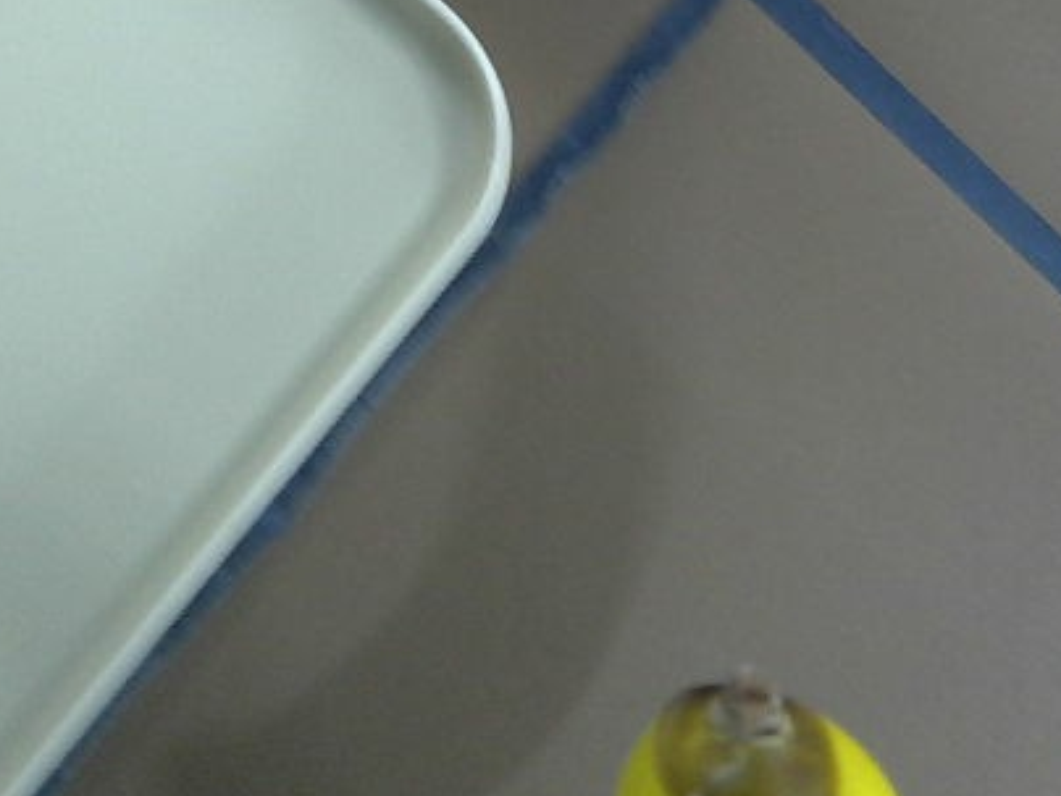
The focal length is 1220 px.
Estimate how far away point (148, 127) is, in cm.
26.6
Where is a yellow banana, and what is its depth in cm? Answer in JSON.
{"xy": [710, 744], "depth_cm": 18.7}
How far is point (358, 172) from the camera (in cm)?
27.1
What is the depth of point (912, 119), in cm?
29.1
